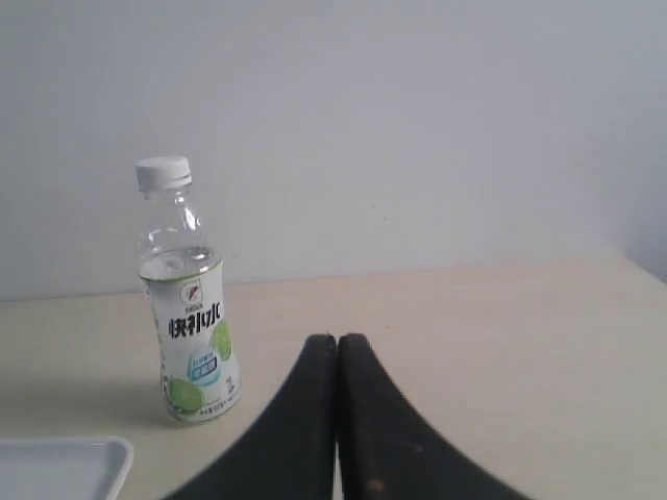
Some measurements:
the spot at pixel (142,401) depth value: 49 centimetres
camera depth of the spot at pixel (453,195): 68 centimetres
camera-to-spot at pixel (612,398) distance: 46 centimetres
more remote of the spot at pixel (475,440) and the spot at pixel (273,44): The spot at pixel (273,44)
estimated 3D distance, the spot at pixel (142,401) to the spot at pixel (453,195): 44 centimetres
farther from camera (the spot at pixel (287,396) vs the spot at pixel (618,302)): The spot at pixel (618,302)
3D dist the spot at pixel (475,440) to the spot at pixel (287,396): 38 centimetres
